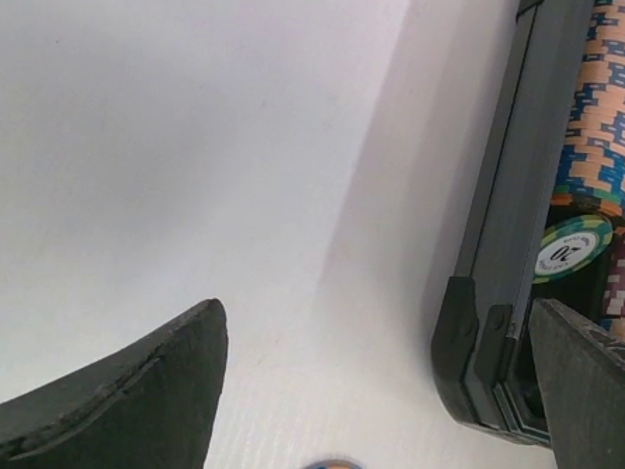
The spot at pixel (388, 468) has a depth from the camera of 21 cm.
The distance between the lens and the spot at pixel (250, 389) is 20 cm.
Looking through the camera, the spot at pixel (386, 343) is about 22 cm away.
